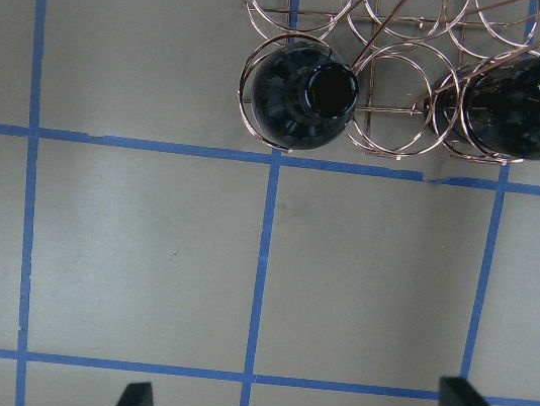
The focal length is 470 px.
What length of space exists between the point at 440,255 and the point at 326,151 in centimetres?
16.5

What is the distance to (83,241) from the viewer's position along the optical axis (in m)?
0.48

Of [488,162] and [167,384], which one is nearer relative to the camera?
[488,162]

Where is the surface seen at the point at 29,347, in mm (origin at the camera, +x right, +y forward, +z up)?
(-258, 492, -155)

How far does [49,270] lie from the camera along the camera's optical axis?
482mm

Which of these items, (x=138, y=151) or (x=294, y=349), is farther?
(x=294, y=349)

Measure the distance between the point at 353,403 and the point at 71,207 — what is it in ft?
1.21

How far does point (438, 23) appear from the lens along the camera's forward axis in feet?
1.49

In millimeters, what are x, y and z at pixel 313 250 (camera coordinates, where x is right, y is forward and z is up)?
(46, 490, -50)

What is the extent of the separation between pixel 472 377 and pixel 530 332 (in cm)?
7.9

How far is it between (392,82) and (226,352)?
33.0 centimetres

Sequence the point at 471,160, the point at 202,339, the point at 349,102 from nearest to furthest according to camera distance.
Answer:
the point at 349,102, the point at 471,160, the point at 202,339

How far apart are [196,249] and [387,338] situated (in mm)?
227

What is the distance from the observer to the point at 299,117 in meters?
0.28

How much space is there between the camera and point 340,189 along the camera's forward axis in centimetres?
48.2

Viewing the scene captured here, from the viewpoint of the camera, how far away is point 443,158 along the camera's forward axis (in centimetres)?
48.1

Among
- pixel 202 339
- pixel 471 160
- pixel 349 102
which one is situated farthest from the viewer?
pixel 202 339

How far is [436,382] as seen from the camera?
51.4 centimetres

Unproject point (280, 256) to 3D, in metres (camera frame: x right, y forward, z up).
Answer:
(0.011, 0.489, -0.056)

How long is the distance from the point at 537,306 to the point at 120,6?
0.53 m

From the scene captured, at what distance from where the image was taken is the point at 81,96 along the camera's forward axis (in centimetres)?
46.1

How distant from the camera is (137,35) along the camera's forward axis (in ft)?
1.49
